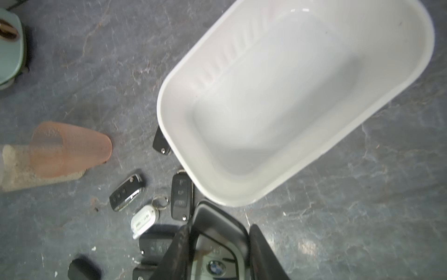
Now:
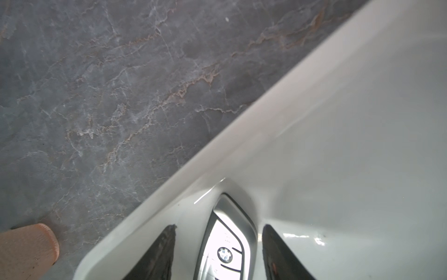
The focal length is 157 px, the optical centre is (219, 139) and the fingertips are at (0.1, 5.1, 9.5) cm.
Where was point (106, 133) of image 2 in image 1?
[157, 69]
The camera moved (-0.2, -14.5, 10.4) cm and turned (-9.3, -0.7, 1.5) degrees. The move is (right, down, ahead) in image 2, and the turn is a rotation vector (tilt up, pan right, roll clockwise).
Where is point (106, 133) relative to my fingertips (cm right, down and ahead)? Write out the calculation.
Match in image 1: (157, 69)
Lens distortion: small, but non-square pixels can throw off triangulation
Depth ~ 14.2 cm
Right of the camera = (x - centre x) * depth / focal length = (106 - 219) * 14.2 / 157 = -10.2 cm
Down from the camera = (y - centre y) * depth / focal length = (133 - 139) * 14.2 / 157 = -0.5 cm
Offset = (right, down, depth) - fingertips = (-10.2, -0.5, 14.2) - (0.1, 5.1, 9.5) = (-10.3, -5.6, 4.7) cm
Between the fingers? no
